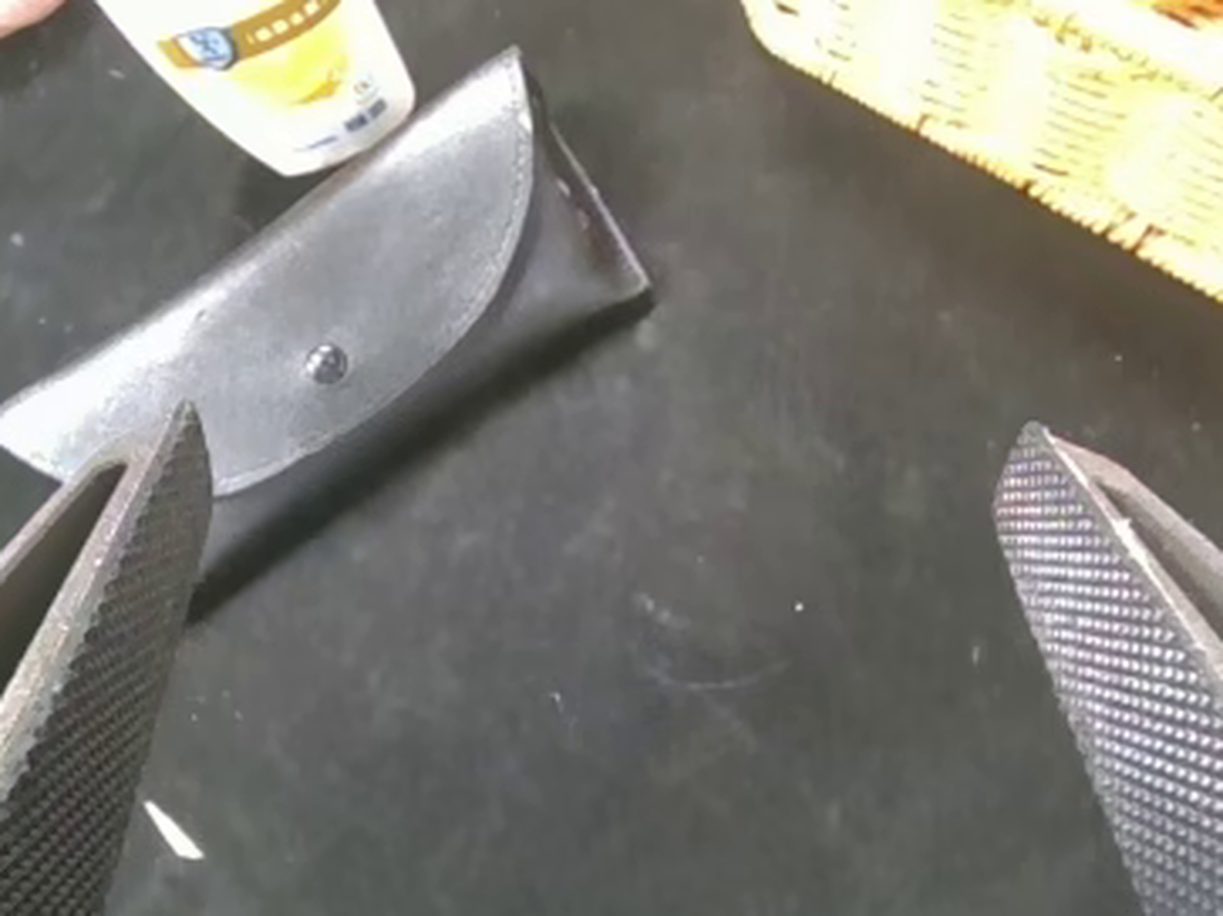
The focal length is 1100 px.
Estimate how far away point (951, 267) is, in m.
0.276
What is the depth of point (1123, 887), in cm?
23.1
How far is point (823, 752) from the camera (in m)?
0.251
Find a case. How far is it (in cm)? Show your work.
Position in the image: (341, 314)
Edges: (251, 240), (389, 436)
Span in pixels = √((389 − 251)² + (436 − 240)²) = 240 px
True span ≈ 6.0 cm
Distance = focal length × true span ÷ span in pixels = 1100 × 6.0 ÷ 240 = 27.5 cm
